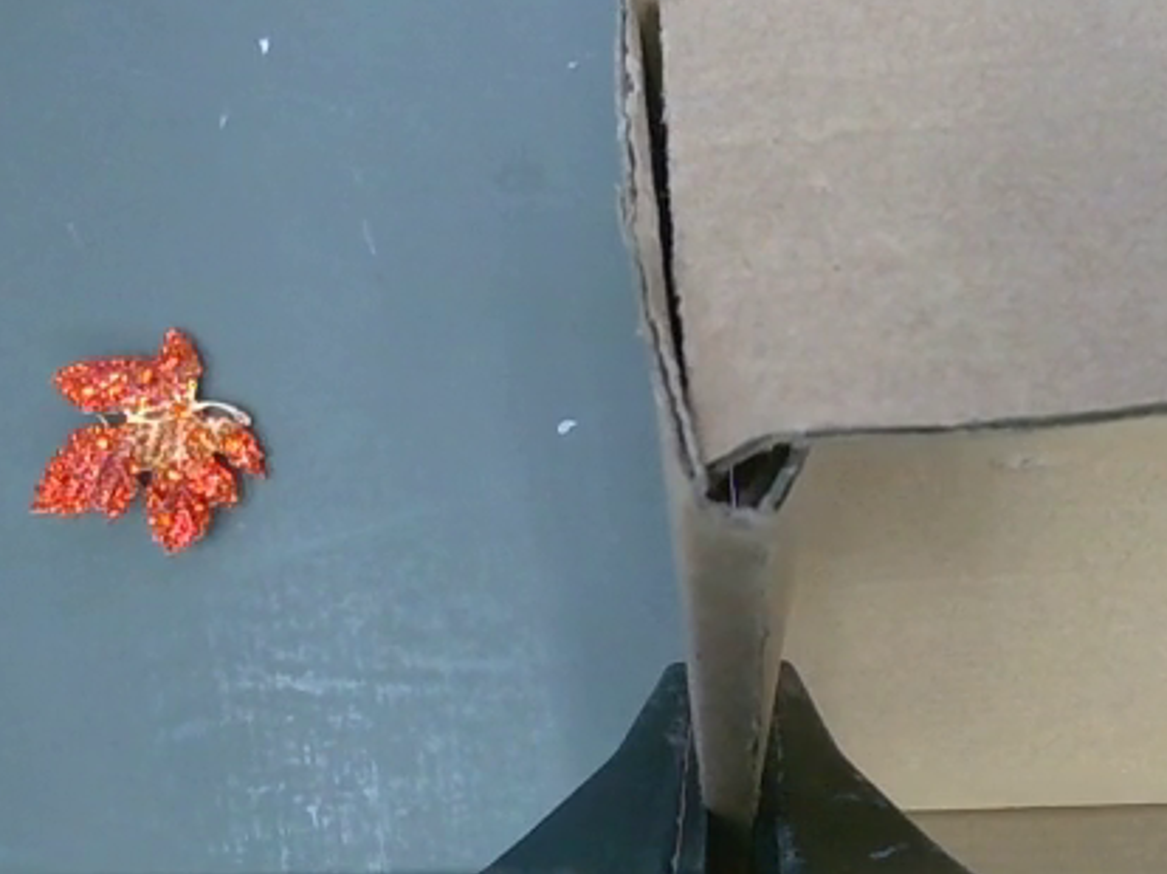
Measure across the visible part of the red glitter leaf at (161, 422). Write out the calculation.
Real size ≈ 3.7 cm
Edge pixels: (146, 501), (179, 332)
Size in the image = √((179 - 146)² + (501 - 332)²) = 172 px
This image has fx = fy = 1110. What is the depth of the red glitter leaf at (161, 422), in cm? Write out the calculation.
Depth = focal length · real size / size in the image = 1110 · 3.7 / 172 = 23.9 cm
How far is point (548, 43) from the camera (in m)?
0.237
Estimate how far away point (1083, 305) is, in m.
0.075
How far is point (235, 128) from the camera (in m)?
0.238
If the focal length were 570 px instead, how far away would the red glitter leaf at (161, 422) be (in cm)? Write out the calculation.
Depth = focal length · real size / size in the image = 570 · 3.7 / 172 = 12.3 cm
